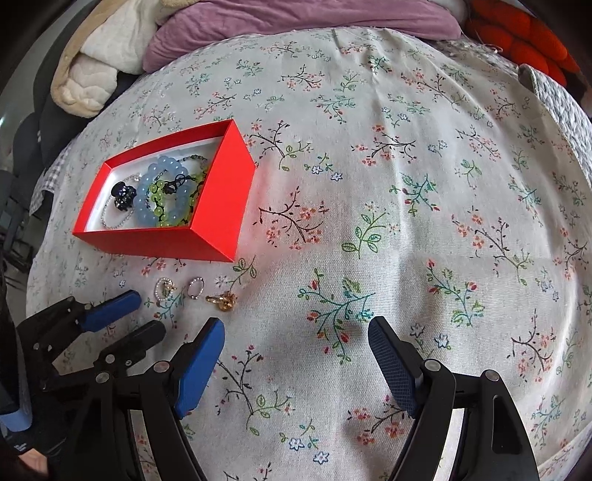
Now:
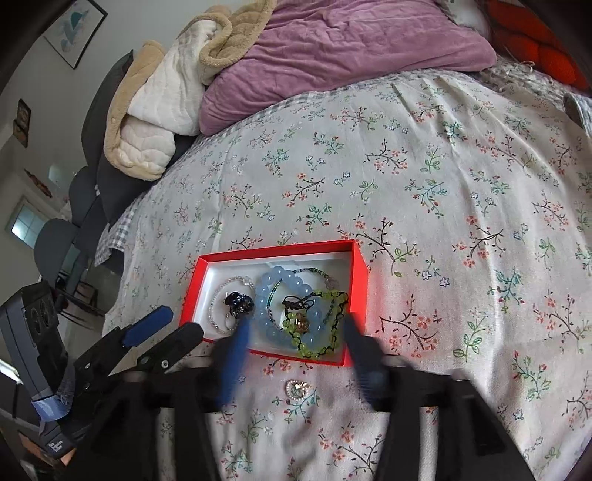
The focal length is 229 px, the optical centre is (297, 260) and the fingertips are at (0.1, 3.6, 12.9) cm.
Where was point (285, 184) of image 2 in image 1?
[199, 102]
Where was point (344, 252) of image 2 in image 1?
[224, 136]
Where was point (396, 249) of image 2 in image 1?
[288, 147]
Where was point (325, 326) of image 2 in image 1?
[188, 200]
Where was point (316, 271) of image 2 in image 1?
[196, 157]
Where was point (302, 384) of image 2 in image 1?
[172, 282]
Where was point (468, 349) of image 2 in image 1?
[363, 245]
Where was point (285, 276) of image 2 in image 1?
[168, 164]
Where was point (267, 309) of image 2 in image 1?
[145, 196]
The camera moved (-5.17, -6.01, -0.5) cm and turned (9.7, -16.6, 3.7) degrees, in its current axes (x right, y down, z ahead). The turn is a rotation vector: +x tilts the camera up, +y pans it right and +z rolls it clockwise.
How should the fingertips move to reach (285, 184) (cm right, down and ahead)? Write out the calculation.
Match in image 1: (199, 102)
Lens distortion: too large to triangulate
Estimated depth ≈ 30.3 cm
Right of the camera ≈ -1.6 cm
Down from the camera ≈ -10.5 cm
From the fingertips = (right, down, depth) - fingertips = (-1.6, -10.5, 30.3) - (0.1, 3.6, 12.9) = (-1.7, -14.1, 17.4) cm
Is that point where the fingertips would close? no
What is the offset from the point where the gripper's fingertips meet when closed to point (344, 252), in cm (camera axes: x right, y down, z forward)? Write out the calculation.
Match in image 1: (224, 136)
Lens distortion: too large to triangulate
Estimated depth ≈ 18.1 cm
Right of the camera = (x - centre x) * depth / focal length = (344 - 297) * 18.1 / 229 = 3.7 cm
Down from the camera = (y - centre y) * depth / focal length = (252 - 260) * 18.1 / 229 = -0.6 cm
From the fingertips = (right, down, depth) - fingertips = (3.7, -0.6, 18.1) - (0.1, 3.6, 12.9) = (3.6, -4.2, 5.2) cm
Is that point where the fingertips would close? no
